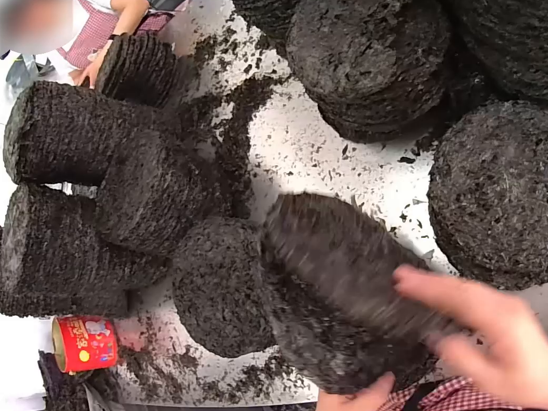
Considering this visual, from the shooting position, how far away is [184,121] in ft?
2.352

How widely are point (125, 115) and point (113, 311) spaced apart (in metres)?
0.476

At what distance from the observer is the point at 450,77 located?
14.71 inches

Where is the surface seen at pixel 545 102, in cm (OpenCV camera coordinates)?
(33.1, -15.0, 28.9)

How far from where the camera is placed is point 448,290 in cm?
18.9

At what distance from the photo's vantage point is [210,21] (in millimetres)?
785

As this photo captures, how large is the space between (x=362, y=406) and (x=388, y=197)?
11.29 inches

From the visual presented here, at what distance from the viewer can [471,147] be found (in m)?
0.312

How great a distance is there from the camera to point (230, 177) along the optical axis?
0.593m

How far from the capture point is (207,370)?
22.82 inches

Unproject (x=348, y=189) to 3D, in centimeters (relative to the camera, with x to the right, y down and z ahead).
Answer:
(10.9, -2.5, 46.8)

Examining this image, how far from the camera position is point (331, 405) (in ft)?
0.799

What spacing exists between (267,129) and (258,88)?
0.319ft

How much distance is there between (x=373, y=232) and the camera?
1.053ft

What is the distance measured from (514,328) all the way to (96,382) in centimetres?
110.5

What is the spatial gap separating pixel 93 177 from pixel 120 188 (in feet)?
0.433

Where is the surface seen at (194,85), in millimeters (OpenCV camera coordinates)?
(-208, -297, 751)

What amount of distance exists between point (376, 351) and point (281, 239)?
0.128m
